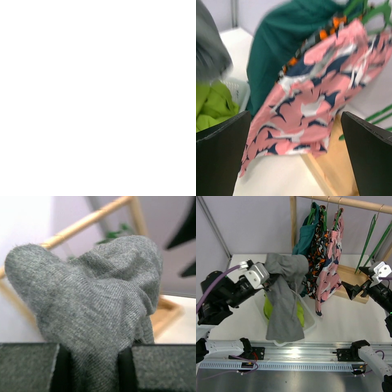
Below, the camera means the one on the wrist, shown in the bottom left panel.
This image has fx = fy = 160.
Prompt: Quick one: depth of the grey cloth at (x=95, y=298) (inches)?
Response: Approximately 3.0 inches.

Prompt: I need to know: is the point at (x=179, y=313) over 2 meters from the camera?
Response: No

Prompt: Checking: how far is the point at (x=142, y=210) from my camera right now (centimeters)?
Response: Its depth is about 74.1 centimeters.

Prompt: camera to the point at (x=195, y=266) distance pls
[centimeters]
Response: Roughly 28.2 centimeters.

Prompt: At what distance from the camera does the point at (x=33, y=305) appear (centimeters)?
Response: 8.0 centimeters or so.

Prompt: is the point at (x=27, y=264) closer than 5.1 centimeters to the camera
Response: No

